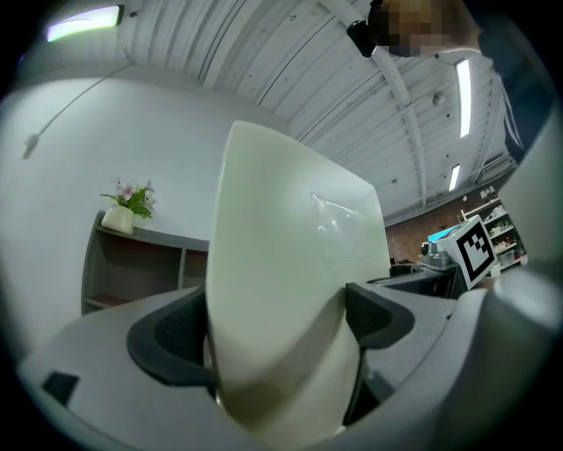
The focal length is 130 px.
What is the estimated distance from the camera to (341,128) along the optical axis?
1548mm

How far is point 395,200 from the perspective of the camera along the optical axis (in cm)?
341.6

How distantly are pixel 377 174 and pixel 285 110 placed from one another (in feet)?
7.68

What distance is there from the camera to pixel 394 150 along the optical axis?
1789 millimetres

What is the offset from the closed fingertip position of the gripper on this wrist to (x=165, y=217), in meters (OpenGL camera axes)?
(-0.484, 0.081, -0.334)

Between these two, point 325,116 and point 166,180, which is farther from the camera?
point 325,116

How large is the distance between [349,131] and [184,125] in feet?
6.66

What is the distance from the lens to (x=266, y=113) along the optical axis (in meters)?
1.26

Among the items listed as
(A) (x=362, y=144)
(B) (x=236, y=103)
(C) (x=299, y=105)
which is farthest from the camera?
(A) (x=362, y=144)

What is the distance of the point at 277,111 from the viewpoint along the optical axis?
1329 millimetres

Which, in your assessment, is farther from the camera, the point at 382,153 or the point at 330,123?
the point at 382,153

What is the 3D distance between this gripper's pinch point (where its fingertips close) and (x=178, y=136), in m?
0.94

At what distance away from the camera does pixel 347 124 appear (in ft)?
4.89

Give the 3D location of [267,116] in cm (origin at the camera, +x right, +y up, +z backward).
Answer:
(-15.3, 119.2, -123.6)

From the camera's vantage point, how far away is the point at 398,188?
2884 millimetres

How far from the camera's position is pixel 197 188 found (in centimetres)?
57.4

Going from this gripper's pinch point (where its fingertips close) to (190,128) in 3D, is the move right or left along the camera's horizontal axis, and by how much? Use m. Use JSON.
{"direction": "left", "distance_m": 0.588}

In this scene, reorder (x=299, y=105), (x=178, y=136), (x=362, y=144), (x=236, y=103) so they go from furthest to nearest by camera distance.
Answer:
(x=362, y=144), (x=299, y=105), (x=236, y=103), (x=178, y=136)

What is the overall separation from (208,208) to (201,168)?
0.24 m

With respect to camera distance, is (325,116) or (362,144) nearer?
(325,116)

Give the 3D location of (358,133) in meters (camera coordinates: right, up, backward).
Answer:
(1.155, 1.362, -1.604)

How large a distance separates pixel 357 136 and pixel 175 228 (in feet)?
7.93

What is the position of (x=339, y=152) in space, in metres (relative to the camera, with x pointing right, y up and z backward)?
(0.961, 1.191, -1.966)

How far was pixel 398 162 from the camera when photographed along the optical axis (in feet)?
6.68

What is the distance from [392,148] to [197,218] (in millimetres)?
2966

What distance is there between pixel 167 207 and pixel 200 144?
0.45 m
